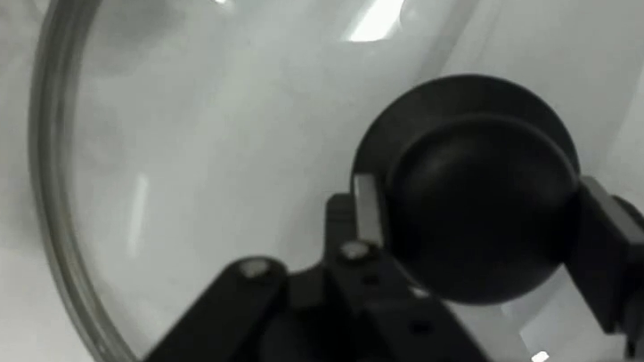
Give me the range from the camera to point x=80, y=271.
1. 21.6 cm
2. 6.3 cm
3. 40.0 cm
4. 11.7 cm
1
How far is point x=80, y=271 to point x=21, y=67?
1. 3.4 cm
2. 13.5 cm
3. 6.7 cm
3
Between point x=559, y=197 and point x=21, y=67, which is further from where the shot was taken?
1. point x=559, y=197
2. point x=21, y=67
2
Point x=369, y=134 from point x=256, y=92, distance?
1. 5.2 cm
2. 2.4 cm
1
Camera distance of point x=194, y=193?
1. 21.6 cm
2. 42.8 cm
1
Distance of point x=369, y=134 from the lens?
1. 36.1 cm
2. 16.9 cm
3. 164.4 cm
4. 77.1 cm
2
